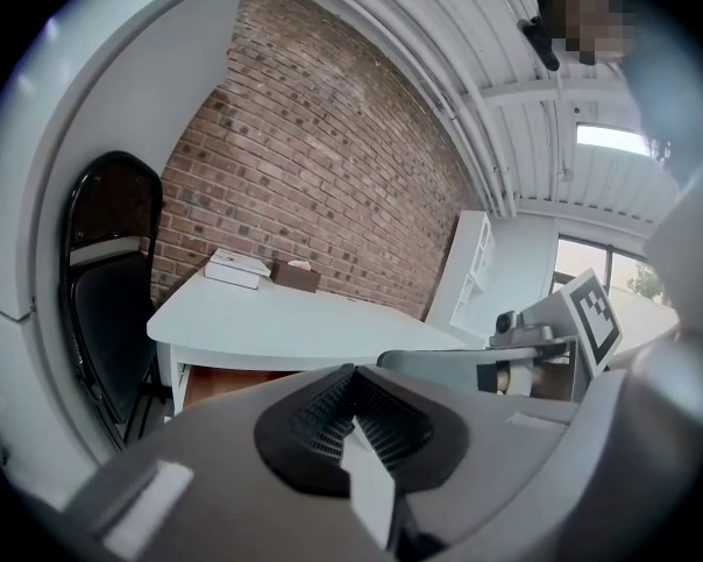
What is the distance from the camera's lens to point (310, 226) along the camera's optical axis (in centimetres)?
88.0

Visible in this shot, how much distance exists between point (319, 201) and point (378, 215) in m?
0.435

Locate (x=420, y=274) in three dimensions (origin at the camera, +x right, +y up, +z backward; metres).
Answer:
(0.659, 0.067, -1.601)

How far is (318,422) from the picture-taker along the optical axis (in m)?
0.070

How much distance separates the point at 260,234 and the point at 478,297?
9.765 feet

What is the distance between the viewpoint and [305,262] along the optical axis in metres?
0.827

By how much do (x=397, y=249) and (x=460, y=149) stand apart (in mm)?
1598

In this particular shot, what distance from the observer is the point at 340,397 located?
9.0cm

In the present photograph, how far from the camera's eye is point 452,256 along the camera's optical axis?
1685mm

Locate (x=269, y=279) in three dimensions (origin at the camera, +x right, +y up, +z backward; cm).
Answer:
(-37.3, 0.5, -76.0)

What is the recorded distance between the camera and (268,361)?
1.063 ft

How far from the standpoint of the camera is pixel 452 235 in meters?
1.815

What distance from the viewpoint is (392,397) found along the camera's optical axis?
0.073 metres

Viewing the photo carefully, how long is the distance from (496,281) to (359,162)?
2718mm

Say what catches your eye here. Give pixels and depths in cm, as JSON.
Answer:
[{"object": "desk", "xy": [286, 327], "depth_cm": 37.8}, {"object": "small brown box", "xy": [293, 275], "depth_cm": 75.5}]

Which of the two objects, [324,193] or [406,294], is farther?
[406,294]

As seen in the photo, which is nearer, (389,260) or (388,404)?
(388,404)

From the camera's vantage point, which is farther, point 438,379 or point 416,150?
point 416,150
